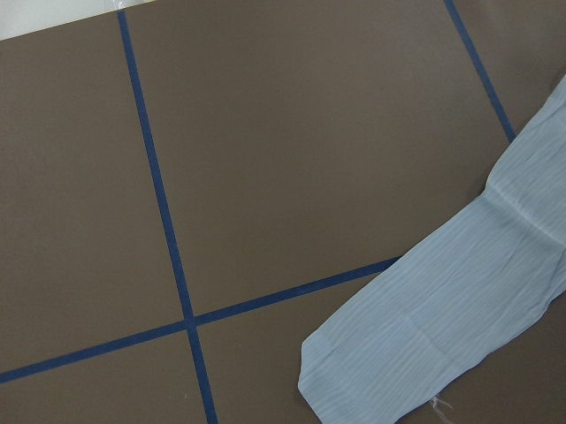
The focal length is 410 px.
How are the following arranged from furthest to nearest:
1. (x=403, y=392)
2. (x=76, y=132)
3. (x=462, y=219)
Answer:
(x=76, y=132), (x=462, y=219), (x=403, y=392)

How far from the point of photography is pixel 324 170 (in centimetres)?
46.3

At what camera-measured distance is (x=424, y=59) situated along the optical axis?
1.627 ft

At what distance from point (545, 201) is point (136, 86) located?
485 mm

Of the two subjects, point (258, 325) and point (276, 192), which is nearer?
point (258, 325)

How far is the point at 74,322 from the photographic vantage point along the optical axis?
1.399ft

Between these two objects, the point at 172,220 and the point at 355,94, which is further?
the point at 355,94

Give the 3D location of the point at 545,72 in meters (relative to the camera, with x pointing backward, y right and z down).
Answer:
(-0.490, 0.314, -0.170)

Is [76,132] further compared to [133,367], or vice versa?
[76,132]

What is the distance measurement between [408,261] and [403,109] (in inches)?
7.07

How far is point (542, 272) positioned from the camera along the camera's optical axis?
432mm

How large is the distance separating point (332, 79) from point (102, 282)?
0.35m

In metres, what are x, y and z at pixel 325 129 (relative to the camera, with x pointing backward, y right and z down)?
(-0.475, 0.049, -0.098)

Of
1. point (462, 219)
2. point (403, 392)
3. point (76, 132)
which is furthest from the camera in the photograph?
point (76, 132)

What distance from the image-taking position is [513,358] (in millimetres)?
413

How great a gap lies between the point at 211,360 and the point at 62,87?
0.37 m

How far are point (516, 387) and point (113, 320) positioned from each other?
41.2 cm

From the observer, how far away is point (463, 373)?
0.41 metres

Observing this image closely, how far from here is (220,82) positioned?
49.2cm

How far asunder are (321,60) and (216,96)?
13.4 centimetres

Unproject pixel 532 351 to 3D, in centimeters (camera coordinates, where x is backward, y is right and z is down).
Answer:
(-41.4, 25.2, 13.8)

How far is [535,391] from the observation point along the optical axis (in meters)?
0.41

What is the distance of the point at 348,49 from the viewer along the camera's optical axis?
1.643ft
